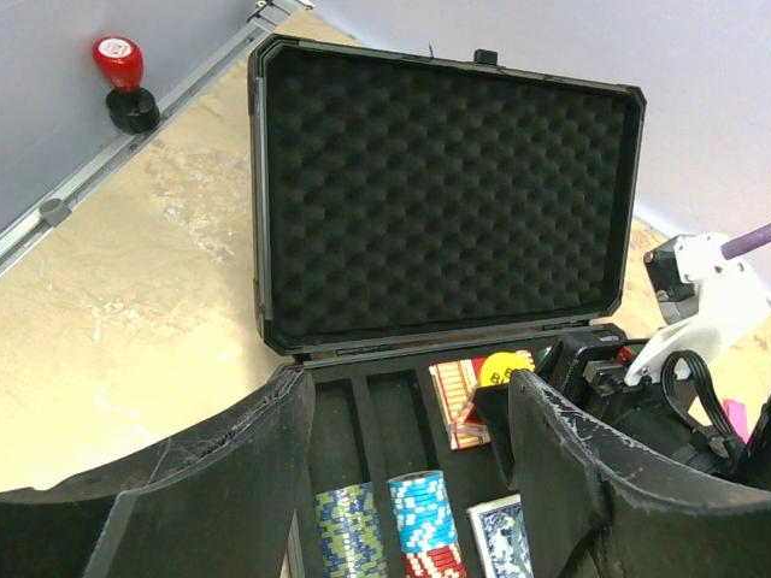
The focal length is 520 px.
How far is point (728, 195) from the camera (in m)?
0.625
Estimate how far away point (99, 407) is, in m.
0.354
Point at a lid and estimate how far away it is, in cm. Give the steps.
Position in the image: (445, 169)
Edges: (416, 339), (450, 62)
Span in pixels = √((450 - 416)² + (339 - 62)²) = 279 px
Real span ≈ 21.1 cm
Distance = focal length · real span / span in pixels = 520 · 21.1 / 279 = 39.3 cm
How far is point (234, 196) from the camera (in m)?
0.463
